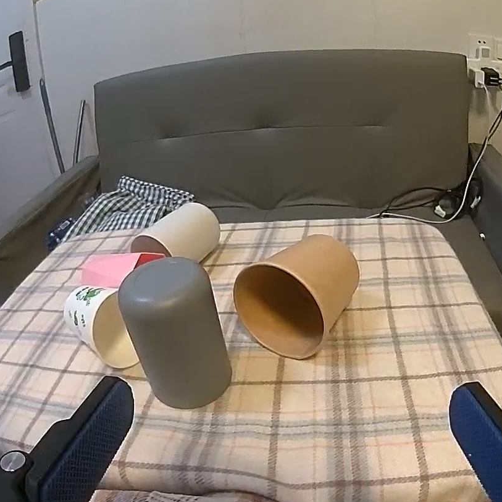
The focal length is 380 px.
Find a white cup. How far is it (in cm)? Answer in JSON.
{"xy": [92, 315], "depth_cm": 28.4}
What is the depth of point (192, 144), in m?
1.074
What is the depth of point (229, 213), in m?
1.086
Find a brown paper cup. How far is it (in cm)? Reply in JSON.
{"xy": [291, 295], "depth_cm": 37.6}
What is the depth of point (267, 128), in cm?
103.1
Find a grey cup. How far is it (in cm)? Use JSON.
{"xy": [168, 306], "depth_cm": 23.5}
